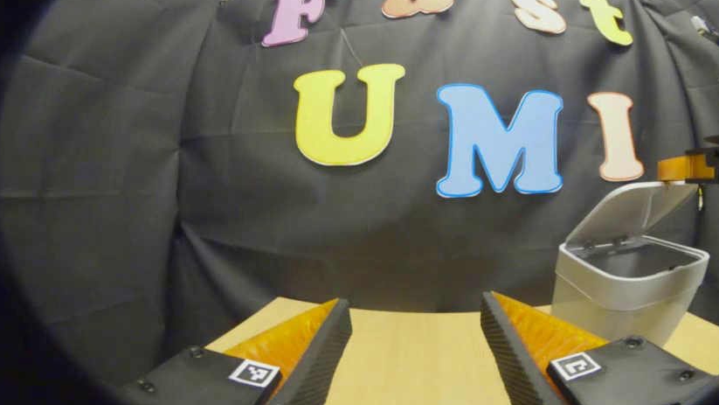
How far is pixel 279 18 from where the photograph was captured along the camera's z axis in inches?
24.12

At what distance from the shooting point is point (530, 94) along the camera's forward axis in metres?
0.470

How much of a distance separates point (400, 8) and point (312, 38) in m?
0.242

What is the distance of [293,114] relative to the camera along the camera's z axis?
24.43 inches

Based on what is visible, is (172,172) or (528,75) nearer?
(528,75)

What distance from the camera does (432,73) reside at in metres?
0.528

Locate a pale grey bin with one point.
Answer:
(624, 291)

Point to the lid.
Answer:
(642, 206)

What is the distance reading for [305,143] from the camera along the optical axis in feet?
2.003

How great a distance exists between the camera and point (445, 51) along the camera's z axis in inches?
20.19

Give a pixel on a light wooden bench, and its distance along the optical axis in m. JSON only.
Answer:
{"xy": [410, 380], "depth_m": 0.366}

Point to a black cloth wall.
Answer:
(113, 161)

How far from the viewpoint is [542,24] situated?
0.437m

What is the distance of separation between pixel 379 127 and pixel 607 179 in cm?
54.1

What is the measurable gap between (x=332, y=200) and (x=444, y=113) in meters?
0.322

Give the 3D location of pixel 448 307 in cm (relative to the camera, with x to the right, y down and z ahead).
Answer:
(19.3, 27.9, 58.0)

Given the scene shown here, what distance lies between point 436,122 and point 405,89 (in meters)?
0.106

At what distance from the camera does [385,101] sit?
560 mm

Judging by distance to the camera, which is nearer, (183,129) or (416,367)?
(416,367)

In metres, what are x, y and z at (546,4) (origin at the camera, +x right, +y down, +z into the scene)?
(0.462, -0.578, 0.424)
